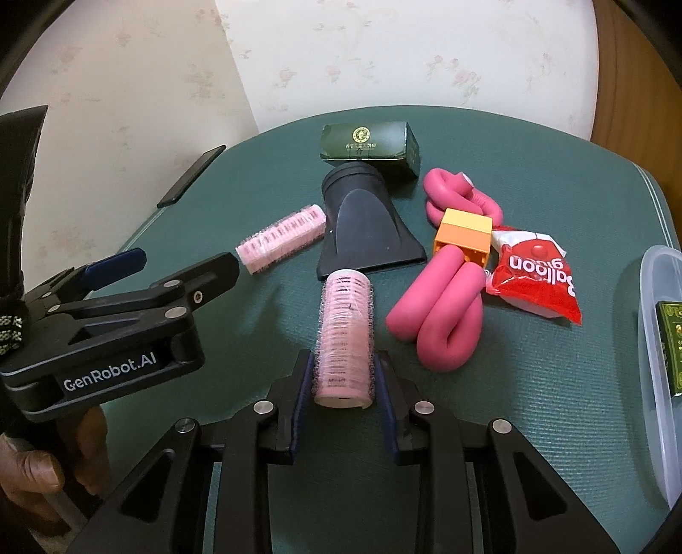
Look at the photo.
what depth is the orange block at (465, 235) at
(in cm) 13.5cm
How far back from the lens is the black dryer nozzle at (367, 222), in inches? 6.4in
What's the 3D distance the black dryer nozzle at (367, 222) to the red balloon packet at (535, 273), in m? 0.106m
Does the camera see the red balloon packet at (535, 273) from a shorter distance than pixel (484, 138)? yes
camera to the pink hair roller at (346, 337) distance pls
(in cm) 11.9cm
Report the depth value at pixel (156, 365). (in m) 0.063m
